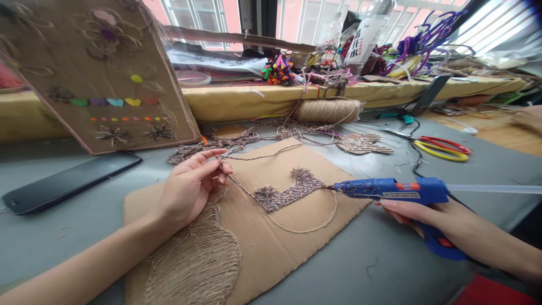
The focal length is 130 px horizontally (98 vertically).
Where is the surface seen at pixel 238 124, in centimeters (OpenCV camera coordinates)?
(-9.3, -10.9, 38.1)

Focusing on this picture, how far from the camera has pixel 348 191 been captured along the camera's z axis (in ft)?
0.59

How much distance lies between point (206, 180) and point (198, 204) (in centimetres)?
4.3

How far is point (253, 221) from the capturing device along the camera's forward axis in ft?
0.59

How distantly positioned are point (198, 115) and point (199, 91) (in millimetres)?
71

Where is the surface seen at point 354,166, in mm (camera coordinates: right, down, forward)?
(169, 38, 272)

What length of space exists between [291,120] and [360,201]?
0.30m

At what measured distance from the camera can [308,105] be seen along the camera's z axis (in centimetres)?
34.3

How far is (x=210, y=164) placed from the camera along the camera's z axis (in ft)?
0.60

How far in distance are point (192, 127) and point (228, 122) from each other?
0.11m

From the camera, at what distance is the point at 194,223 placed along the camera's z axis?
6.88 inches

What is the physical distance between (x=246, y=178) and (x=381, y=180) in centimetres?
18.9

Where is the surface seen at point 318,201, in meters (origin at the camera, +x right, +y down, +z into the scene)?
(0.071, 0.098, 0.202)

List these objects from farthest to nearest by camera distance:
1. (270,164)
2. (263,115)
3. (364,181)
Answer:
(263,115), (270,164), (364,181)

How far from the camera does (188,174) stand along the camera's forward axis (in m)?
0.16

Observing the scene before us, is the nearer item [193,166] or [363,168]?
[193,166]

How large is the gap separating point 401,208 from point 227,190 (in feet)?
0.71

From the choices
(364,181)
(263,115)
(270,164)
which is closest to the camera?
(364,181)

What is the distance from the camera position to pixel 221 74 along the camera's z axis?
0.37 meters

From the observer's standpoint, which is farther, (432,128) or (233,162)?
(432,128)

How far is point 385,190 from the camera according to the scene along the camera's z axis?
0.15m

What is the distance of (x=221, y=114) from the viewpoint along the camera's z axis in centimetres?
34.5
